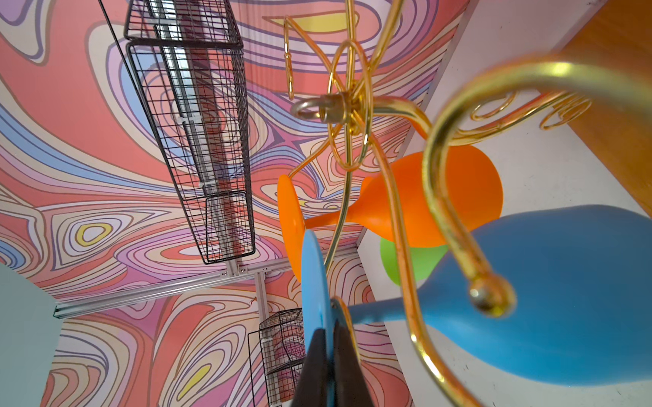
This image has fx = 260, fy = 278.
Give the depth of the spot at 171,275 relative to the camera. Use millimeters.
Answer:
834mm, roughly.
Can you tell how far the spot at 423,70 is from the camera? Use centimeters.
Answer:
I'd say 50.0cm.
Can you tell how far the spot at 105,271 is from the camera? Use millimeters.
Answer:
Roughly 726mm from the viewpoint.
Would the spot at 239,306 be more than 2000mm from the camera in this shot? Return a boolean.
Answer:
False
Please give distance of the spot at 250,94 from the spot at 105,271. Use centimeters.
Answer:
About 66.3cm.
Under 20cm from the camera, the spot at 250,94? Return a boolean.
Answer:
False
